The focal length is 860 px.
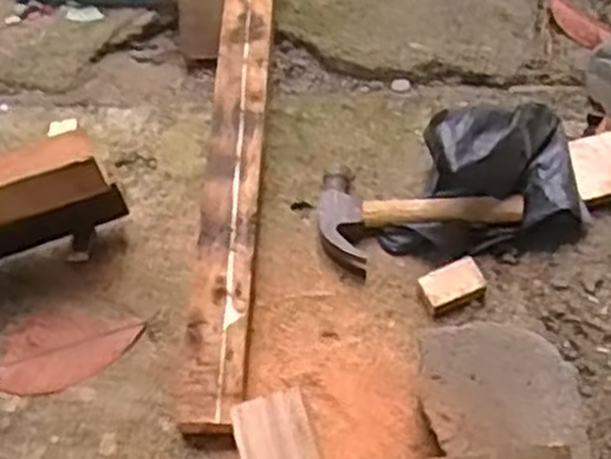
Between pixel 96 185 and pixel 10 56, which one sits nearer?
pixel 96 185

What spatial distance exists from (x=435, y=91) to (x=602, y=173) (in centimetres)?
23.5

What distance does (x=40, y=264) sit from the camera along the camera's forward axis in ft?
3.012

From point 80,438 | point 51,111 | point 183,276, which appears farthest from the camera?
point 51,111

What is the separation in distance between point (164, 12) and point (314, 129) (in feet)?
0.941

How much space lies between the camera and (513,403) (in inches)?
28.92

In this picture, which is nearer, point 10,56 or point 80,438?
point 80,438

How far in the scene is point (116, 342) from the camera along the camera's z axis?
33.99 inches

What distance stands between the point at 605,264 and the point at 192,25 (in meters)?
0.571

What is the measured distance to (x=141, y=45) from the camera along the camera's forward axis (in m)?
1.132

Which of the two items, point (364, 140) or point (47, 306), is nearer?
point (47, 306)

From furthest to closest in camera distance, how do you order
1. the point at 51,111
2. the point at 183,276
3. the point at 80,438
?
the point at 51,111 > the point at 183,276 > the point at 80,438

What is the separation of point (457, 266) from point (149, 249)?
0.330 meters

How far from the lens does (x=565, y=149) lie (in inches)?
36.41

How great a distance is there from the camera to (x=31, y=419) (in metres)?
0.828

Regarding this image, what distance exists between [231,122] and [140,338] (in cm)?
25.3

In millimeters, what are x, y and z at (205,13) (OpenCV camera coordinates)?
(-123, -265, 1054)

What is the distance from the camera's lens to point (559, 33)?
3.501ft

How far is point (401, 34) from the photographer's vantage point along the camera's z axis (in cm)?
108.1

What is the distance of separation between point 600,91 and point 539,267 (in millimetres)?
228

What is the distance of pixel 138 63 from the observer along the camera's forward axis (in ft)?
3.685

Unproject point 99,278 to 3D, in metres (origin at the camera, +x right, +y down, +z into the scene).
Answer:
(-0.217, 0.052, 0.911)

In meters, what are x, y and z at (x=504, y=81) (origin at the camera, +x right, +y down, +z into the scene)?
(0.244, -0.183, 1.045)
